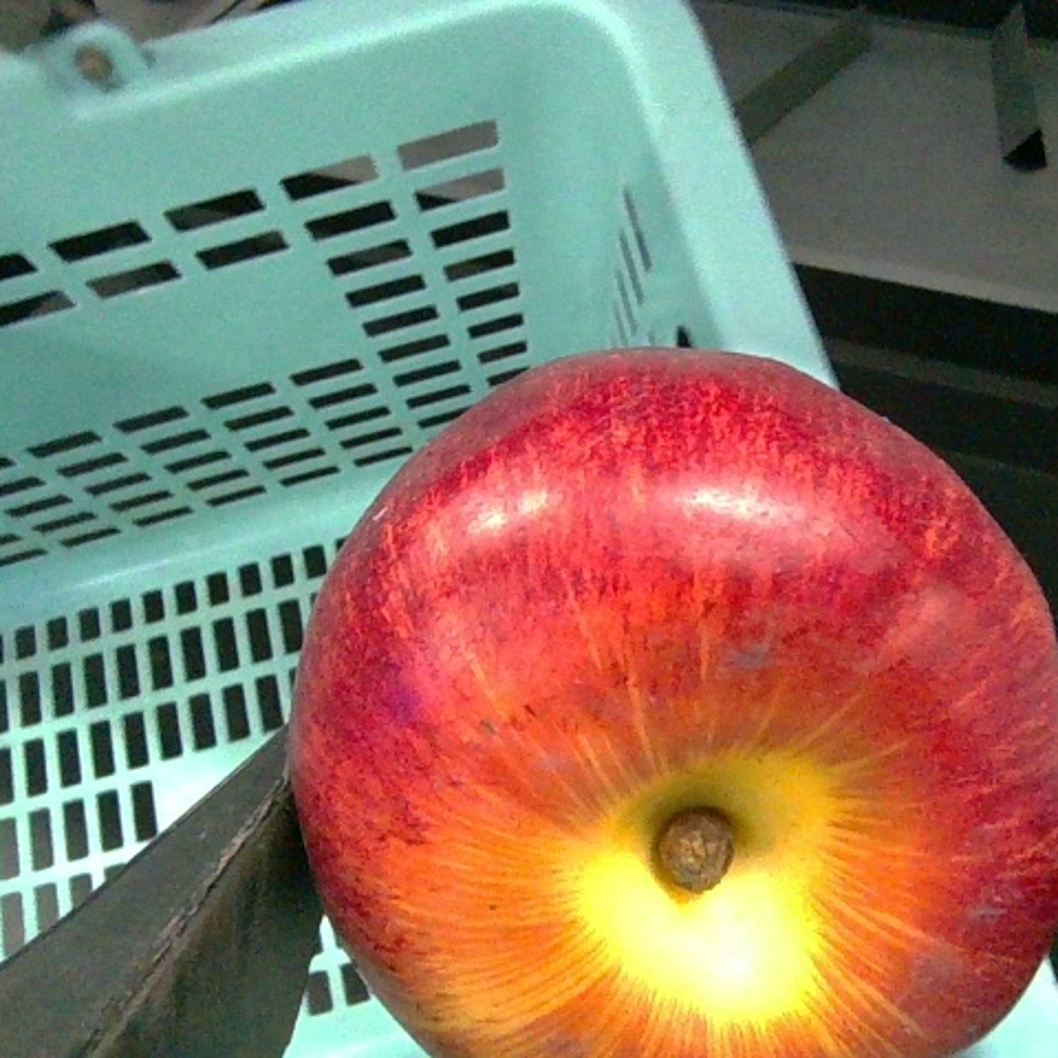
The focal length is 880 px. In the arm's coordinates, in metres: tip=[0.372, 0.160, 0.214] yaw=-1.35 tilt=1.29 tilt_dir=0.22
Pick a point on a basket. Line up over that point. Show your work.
Basket: pixel (212, 265)
Where the gripper would land: (671, 736)
Error right in the image ≈ -0.121 m
Error up in the image ≈ 0.178 m
Image right, in the arm's axes = (cos(yaw), sin(yaw)) = (cos(-1.35), sin(-1.35)) = (0.219, -0.976)
Image up, in the arm's axes = (-sin(yaw), cos(yaw)) = (0.976, 0.219)
Move = error right × image right + error up × image up = -0.121 × (0.219, -0.976) + 0.178 × (0.976, 0.219) = (0.147, 0.157) m
Target = tip + move = (0.372, 0.160) + (0.147, 0.157) = (0.519, 0.317) m
Distance to move = √(0.147² + 0.157²) = 0.215 m
Lined up before moving (within 0.02 m)? 0.215 ≥ 0.02, so no
